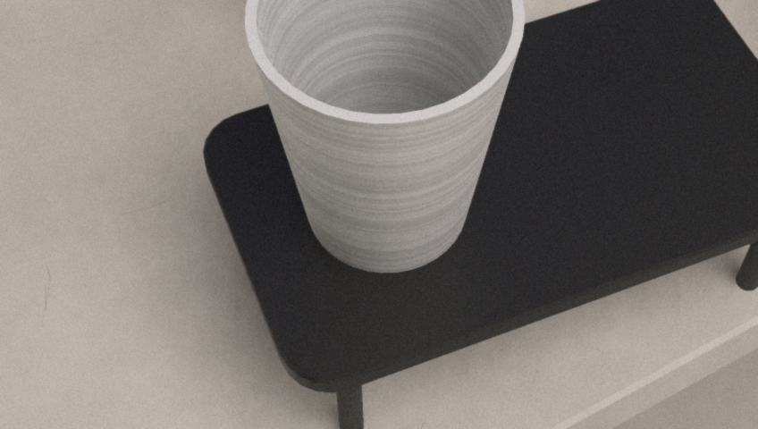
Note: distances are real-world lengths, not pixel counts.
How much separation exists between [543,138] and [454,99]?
4.43 inches

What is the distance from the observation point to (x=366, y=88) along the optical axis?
1.320ft

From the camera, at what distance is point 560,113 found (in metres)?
0.43

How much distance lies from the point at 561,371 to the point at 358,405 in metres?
0.08

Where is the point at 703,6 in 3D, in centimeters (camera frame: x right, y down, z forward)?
(11.8, -7.5, 45.8)

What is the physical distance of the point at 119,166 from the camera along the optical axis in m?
0.50

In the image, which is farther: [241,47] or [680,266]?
[241,47]

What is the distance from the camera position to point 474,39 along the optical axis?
369mm

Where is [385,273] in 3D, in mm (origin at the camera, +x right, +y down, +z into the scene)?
(2, 19, 397)

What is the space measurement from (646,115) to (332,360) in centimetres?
14.0

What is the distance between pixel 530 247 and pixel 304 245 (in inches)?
2.83

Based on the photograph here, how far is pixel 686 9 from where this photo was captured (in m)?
0.46

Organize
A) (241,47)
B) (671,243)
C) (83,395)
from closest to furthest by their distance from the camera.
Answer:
(671,243), (83,395), (241,47)

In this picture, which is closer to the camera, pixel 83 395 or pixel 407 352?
pixel 407 352

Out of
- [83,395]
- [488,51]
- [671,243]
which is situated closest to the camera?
[488,51]

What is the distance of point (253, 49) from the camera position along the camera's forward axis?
0.33 metres

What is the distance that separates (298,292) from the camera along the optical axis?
394 mm

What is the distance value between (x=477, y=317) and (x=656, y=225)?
0.07 m

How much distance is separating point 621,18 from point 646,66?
0.02 metres

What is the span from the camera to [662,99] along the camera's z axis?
1.425 ft

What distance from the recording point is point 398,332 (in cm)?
38.6

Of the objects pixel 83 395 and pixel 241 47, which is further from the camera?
pixel 241 47

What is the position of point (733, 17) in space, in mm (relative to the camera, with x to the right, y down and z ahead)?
(150, -83, 535)
